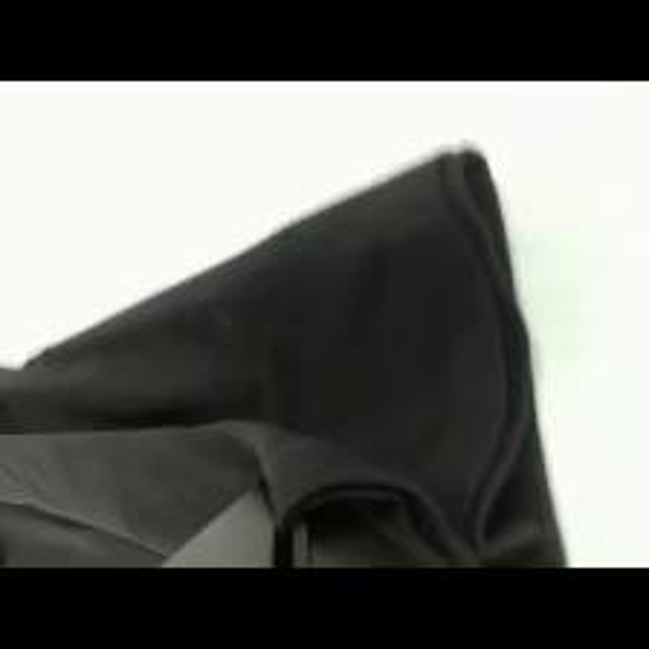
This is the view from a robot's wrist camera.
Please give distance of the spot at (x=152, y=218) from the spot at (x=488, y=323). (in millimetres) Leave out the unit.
169
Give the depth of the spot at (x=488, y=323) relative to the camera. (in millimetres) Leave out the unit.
195
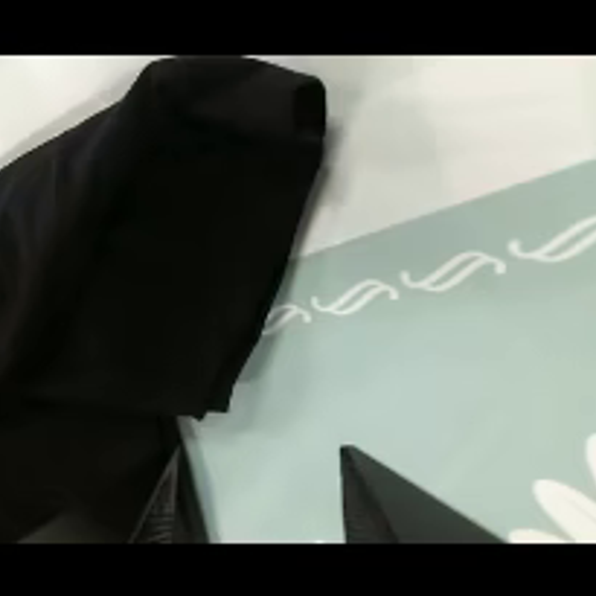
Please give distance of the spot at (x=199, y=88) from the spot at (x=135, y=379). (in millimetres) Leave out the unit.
113
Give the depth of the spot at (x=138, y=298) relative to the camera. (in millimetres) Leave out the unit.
253
